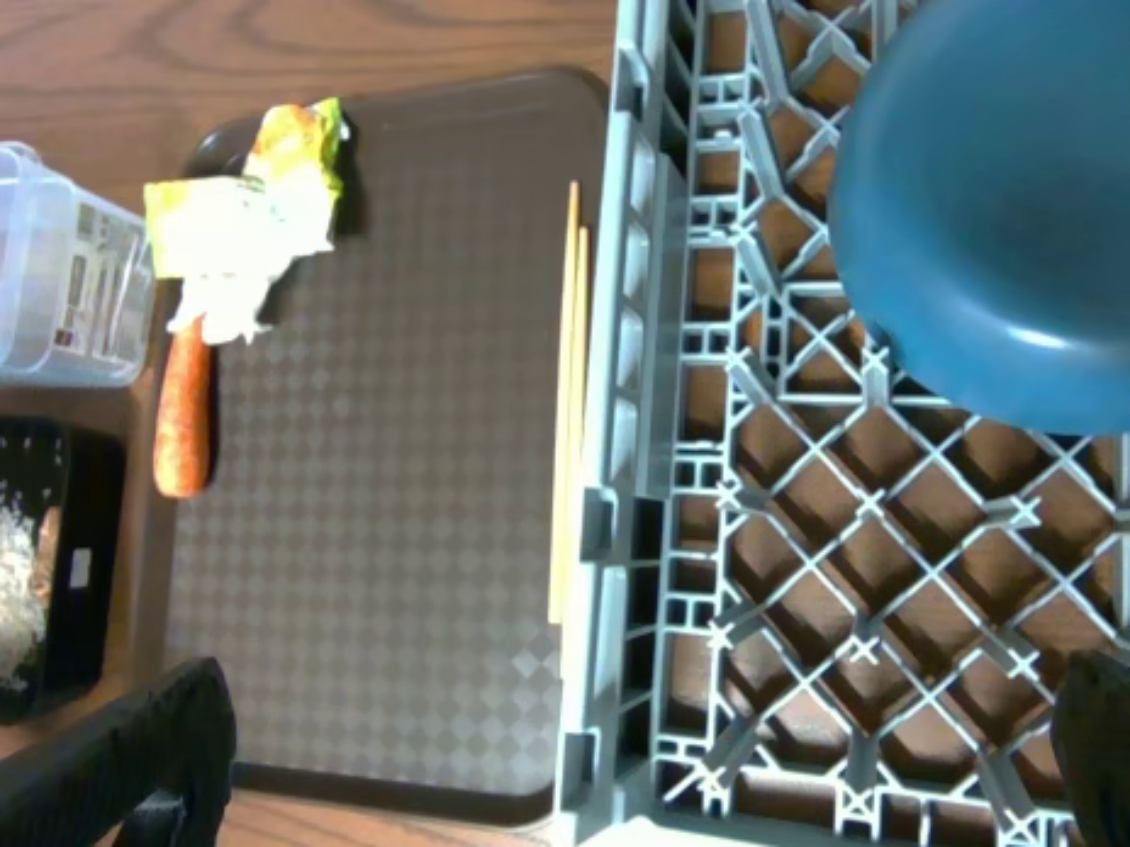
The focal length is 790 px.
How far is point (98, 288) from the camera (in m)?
0.48
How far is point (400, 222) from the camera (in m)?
0.47
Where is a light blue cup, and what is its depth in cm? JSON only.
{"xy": [1128, 171], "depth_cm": 26.1}
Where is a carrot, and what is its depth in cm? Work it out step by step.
Position in the image: (181, 461)
Endpoints: (180, 497), (184, 332)
Span in the image = √((184 - 180)² + (497 - 332)²) = 165 px
True span ≈ 10.3 cm
Distance = focal length · true span / span in the image = 790 · 10.3 / 165 = 49.3 cm
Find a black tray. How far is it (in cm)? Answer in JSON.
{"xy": [40, 453], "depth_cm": 48.7}
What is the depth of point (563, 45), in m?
0.46
